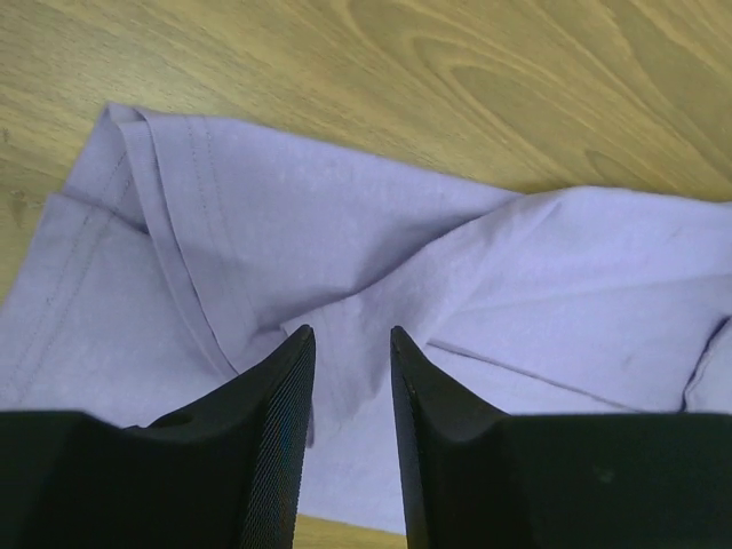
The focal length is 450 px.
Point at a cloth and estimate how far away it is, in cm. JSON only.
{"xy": [197, 237], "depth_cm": 19.1}
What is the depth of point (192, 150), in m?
0.18
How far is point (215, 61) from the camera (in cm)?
17.9
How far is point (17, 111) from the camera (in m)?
0.16
